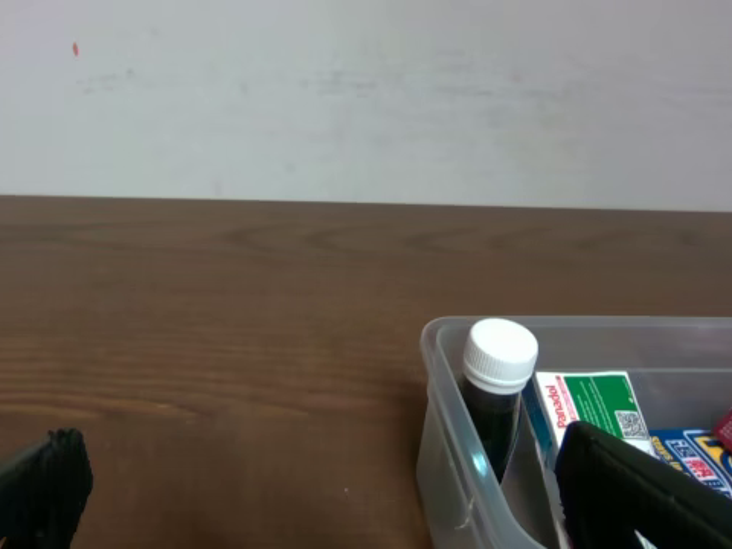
<question>How far apart are the fingertips and the bottle at <502, 345>? Give it in inches. Answer in JSON.</question>
<answer>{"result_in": 5.6}</answer>
<question>how far do the fingers have to go forward to get to the container at <696, 360>
Give it in inches. Answer in JSON.</question>
<answer>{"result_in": 6.1}</answer>
